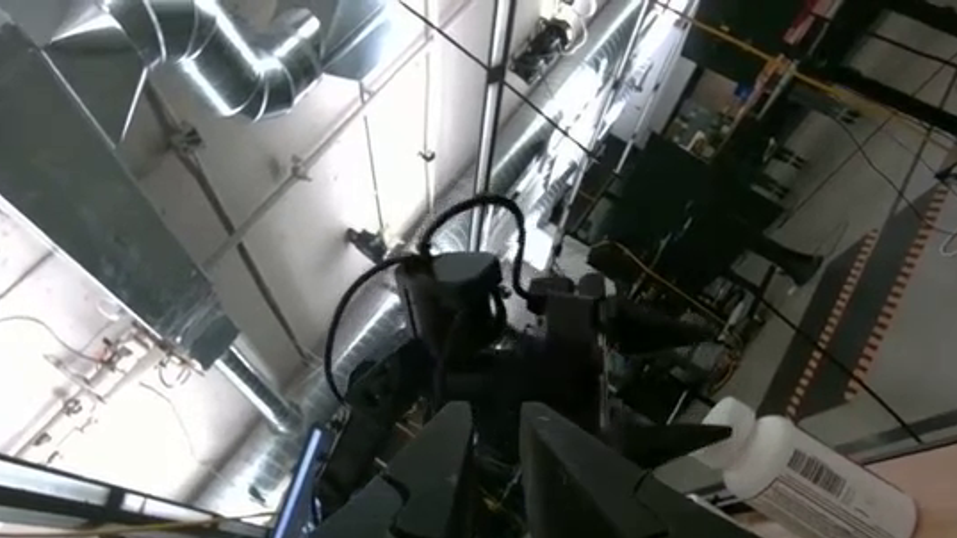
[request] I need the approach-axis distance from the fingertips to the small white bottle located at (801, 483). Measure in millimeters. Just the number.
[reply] 235
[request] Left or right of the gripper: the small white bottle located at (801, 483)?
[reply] right
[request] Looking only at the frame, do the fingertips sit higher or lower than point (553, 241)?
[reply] lower
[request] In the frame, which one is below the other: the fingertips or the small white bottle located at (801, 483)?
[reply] the small white bottle located at (801, 483)
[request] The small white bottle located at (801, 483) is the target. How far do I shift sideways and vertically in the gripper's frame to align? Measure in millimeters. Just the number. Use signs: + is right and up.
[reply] (234, -185)
